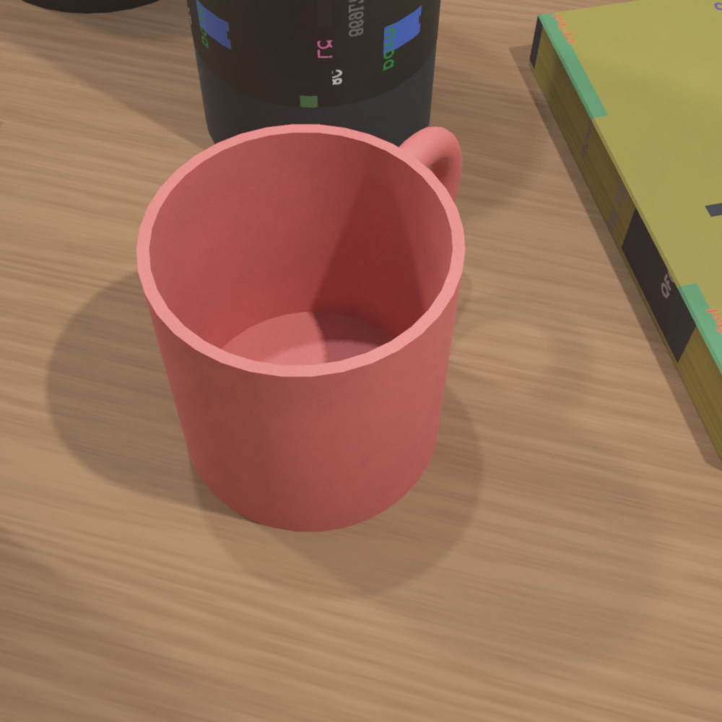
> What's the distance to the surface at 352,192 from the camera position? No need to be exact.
Approximately 282 mm.
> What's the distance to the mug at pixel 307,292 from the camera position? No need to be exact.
Approximately 324 mm.
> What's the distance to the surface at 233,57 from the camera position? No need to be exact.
Approximately 328 mm.
